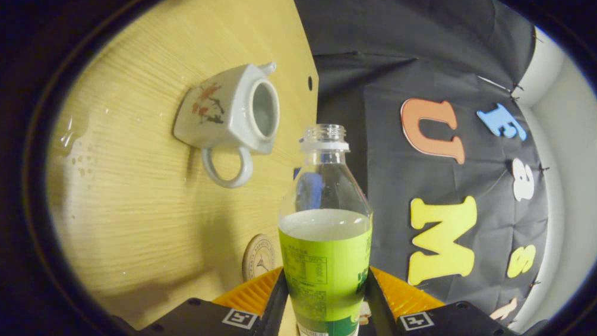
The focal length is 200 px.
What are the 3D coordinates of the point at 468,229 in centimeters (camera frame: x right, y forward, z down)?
(65.7, 47.8, 26.2)

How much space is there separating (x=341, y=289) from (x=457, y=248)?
2.366ft

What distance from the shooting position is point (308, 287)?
9.4 cm

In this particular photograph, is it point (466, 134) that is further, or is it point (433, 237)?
point (466, 134)

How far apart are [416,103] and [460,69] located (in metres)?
0.625

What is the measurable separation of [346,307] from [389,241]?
1.793ft

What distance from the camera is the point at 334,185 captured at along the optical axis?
0.106 m

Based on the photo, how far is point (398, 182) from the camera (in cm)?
60.4

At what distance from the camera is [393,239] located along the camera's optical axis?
536 millimetres

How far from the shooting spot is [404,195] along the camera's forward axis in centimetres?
58.4

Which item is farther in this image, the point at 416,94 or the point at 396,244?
the point at 416,94

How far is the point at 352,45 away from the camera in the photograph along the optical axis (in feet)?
2.689

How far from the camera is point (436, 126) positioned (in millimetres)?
662

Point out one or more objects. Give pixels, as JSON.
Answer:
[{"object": "clear green-labelled water bottle", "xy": [325, 247]}]

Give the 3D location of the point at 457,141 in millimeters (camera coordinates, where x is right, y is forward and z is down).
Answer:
(695, 621, -158)

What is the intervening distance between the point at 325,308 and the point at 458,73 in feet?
4.808

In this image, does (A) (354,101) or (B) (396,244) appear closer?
(B) (396,244)

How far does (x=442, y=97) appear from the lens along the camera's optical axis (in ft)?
2.333
